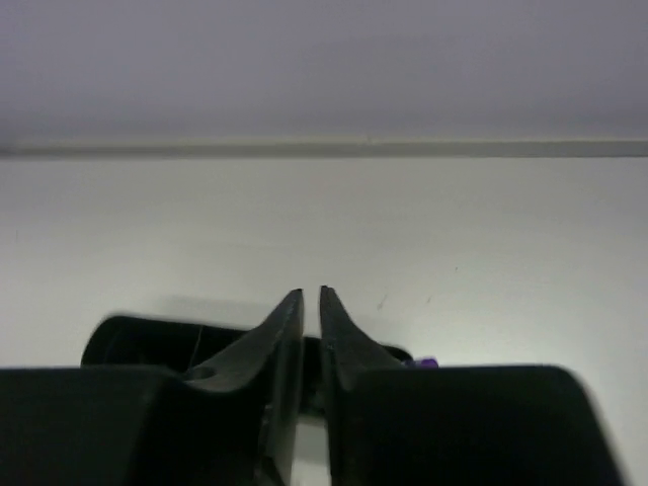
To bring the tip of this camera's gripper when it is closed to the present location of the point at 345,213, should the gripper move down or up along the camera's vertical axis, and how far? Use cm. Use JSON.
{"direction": "up", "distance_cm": 5.6}

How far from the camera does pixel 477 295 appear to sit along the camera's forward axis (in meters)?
0.372

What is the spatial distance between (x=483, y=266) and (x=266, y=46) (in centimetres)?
32.0

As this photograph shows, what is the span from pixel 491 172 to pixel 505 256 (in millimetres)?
109

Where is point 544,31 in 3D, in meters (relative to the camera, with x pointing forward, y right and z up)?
(0.369, 0.204, 0.200)

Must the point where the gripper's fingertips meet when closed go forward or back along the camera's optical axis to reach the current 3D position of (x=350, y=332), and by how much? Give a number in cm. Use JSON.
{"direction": "back", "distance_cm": 5.0}

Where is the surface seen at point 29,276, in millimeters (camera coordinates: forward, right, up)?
(469, -351, -37)

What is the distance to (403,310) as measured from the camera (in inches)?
14.77

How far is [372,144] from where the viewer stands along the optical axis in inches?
19.94

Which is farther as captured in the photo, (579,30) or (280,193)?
(280,193)

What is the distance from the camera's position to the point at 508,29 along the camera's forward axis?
14.68 inches

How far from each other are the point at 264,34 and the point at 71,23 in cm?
21.6

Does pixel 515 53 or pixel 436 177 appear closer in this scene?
pixel 515 53

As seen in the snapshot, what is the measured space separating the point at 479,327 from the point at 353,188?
20.5cm

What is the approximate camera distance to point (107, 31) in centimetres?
43.3

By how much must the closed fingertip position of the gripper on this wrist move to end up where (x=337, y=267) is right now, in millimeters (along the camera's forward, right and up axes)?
(262, 17, -3)

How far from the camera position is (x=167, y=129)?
1.817 ft

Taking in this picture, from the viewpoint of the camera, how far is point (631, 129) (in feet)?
1.451

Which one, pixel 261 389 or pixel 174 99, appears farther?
pixel 174 99

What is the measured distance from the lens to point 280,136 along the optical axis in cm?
53.3

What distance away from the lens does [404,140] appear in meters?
0.506

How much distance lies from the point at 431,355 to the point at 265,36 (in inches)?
14.04

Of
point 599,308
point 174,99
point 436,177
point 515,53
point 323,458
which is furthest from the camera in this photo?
point 174,99

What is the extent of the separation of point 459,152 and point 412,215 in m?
0.110

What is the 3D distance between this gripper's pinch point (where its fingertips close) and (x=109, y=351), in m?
0.233

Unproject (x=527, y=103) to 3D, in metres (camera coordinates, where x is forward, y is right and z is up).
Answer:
(0.437, 0.222, 0.157)

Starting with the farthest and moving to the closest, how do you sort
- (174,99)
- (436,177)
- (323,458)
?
(174,99) → (436,177) → (323,458)
